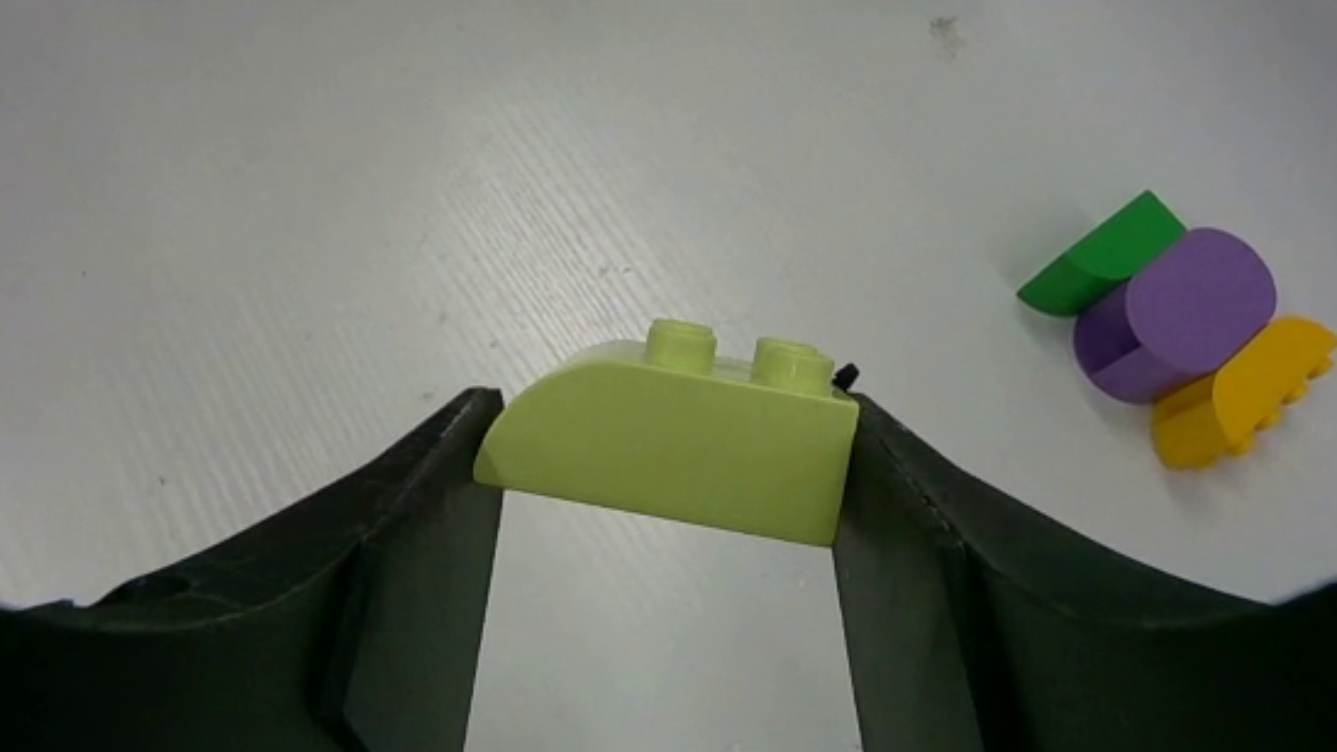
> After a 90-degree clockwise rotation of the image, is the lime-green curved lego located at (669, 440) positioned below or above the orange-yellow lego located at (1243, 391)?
above
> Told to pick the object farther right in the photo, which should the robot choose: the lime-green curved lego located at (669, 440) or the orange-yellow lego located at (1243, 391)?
the orange-yellow lego
